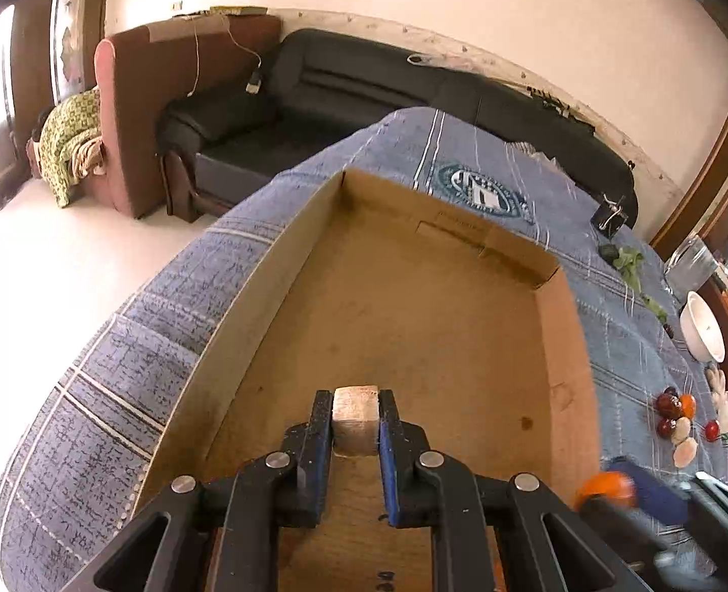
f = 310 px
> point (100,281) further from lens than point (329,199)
Yes
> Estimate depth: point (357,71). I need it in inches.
I'd say 42.8 inches.
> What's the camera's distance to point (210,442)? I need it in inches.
About 4.5 inches.
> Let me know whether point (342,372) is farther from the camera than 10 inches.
No
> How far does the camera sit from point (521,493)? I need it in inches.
It's 2.3 inches away.
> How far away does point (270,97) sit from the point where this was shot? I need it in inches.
Maybe 46.3 inches.
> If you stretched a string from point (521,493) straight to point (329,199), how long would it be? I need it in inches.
approx 8.1 inches
